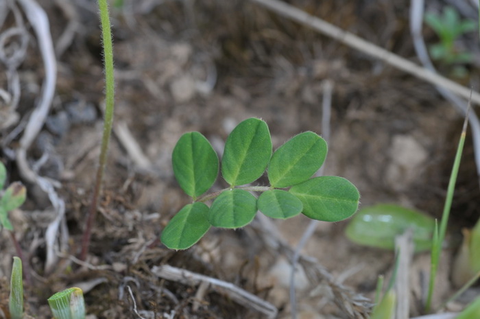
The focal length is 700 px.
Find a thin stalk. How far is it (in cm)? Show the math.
Position in the image: (446, 214)
Opposite edges: (425, 309), (468, 103)
Size in the image = √((468 − 425)² + (309 − 103)²) = 210 px
Real size ≈ 4.4 cm
Distance from the camera = focal length × real size ÷ size in the image = 700 × 4.4 ÷ 210 = 14.7 cm
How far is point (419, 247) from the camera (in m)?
0.175
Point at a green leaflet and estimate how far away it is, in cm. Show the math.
Position in the image: (389, 226)
Opposite edges: (348, 226), (434, 228)
Size in the image = √((434 − 348)² + (228 − 226)²) = 86 px
Real size ≈ 2.2 cm
Distance from the camera = focal length × real size ÷ size in the image = 700 × 2.2 ÷ 86 = 17.9 cm
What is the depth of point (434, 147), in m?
0.198
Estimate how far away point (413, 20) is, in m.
0.209
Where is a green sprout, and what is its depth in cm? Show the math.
Position in the image: (247, 171)
Opposite edges: (182, 188), (350, 182)
Size in the image = √((350 − 182)² + (188 − 182)²) = 168 px
Real size ≈ 3.1 cm
Distance from the camera = focal length × real size ÷ size in the image = 700 × 3.1 ÷ 168 = 12.9 cm
